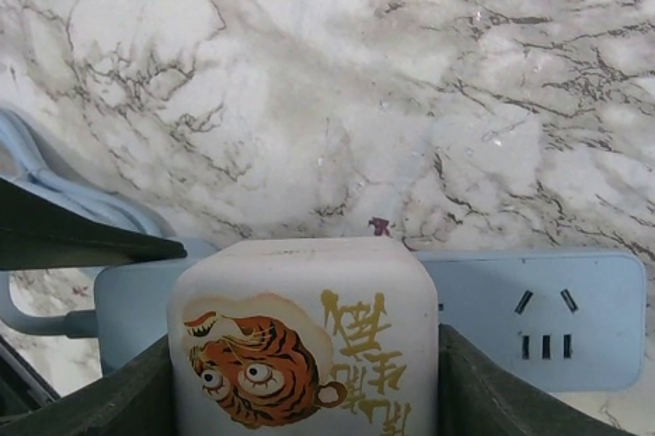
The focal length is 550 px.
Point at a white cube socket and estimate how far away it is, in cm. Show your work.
Position in the image: (303, 341)
Endpoints: (175, 380), (437, 376)
Apparent span = √((437 - 175)² + (380 - 376)²) = 262 px
Actual span ≈ 5.4 cm
Distance from the camera = focal length × actual span / apparent span = 550 × 5.4 / 262 = 11.3 cm
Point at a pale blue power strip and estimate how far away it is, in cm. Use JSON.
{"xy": [556, 316], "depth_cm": 16.3}
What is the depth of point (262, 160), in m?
0.25
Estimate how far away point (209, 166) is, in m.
0.27
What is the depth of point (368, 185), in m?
0.23
